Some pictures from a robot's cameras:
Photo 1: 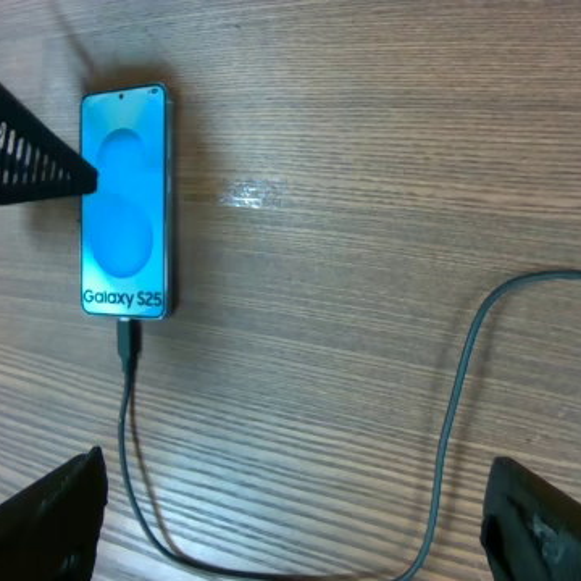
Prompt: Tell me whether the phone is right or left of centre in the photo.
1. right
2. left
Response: 2. left

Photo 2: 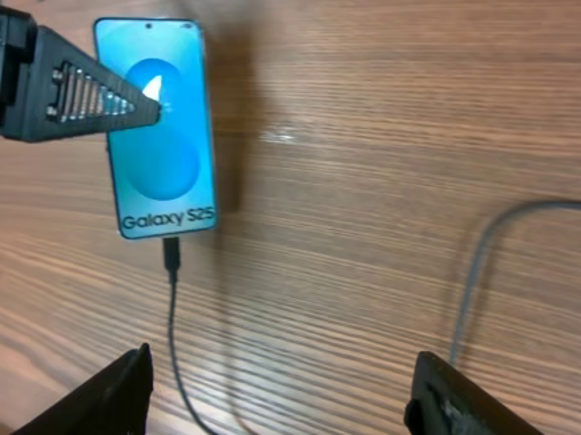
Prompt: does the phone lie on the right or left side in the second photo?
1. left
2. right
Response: 1. left

